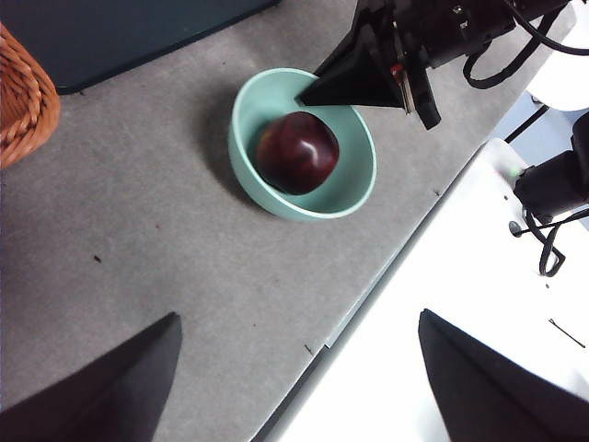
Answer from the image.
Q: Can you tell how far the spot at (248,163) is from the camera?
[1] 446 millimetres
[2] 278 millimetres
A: 2
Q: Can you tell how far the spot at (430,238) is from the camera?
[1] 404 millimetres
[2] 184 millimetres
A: 1
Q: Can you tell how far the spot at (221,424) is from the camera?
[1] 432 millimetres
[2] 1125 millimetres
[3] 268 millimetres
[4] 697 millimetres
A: 3
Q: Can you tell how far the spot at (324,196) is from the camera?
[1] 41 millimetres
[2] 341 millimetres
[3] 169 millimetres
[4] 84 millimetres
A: 2
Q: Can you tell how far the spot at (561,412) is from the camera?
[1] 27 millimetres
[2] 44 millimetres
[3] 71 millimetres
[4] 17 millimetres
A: 3
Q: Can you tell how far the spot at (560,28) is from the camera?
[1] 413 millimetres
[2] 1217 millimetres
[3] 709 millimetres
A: 3
